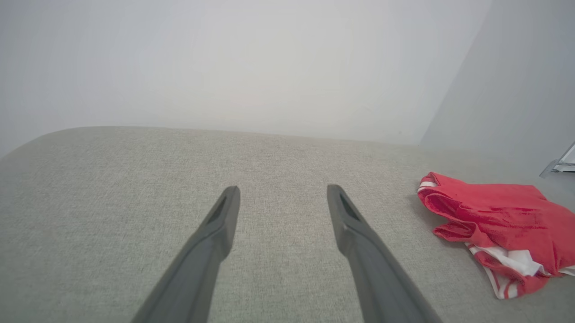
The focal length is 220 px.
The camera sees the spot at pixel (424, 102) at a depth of twenty-seven inches.
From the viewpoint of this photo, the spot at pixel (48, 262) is seven inches away.
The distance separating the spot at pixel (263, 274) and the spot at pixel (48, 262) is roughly seven inches.
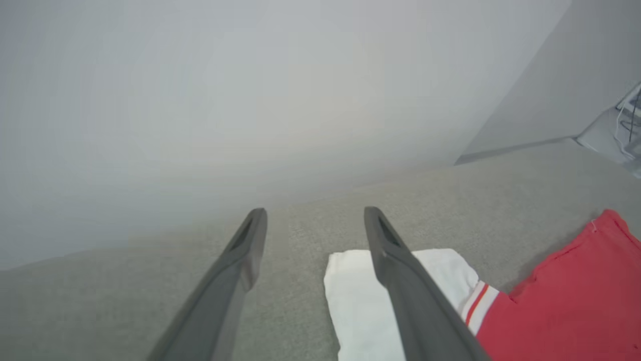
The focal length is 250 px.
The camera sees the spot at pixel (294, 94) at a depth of fourteen inches.
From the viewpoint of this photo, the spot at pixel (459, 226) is twelve inches away.
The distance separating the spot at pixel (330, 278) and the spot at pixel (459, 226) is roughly seven inches.
